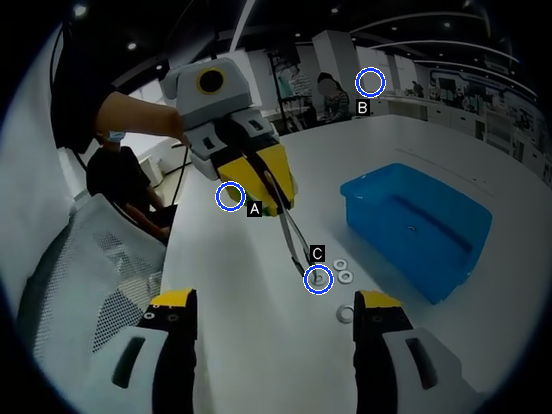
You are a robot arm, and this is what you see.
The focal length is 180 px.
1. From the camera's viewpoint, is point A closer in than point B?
Yes.
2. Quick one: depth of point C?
The depth is 167 millimeters.
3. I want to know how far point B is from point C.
That's roughly 5516 millimeters.
